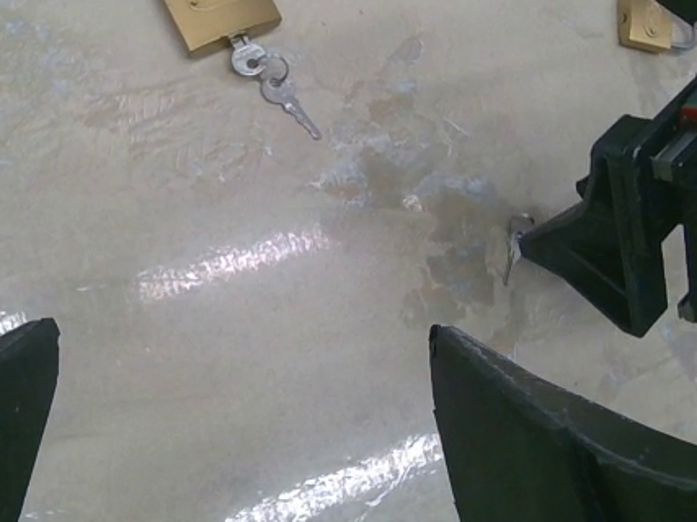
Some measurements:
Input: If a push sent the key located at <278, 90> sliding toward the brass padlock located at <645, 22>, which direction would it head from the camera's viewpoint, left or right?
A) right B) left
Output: A
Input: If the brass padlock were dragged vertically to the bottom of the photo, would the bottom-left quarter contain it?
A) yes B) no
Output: B
